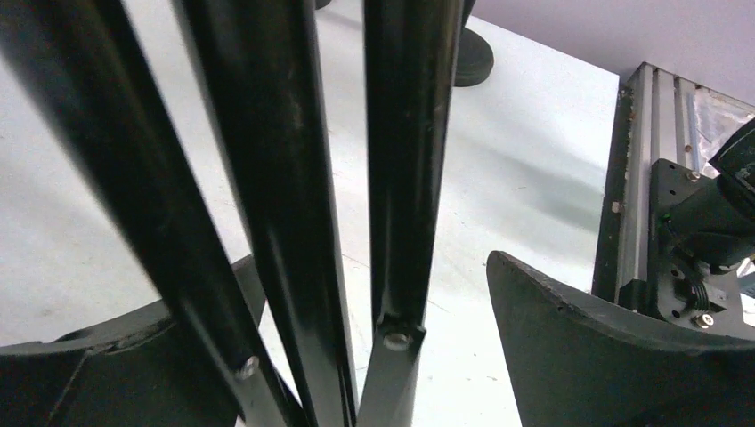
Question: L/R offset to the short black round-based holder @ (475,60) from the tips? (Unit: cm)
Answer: 11.4 cm right

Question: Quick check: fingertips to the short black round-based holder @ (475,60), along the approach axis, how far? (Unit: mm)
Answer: about 337 mm

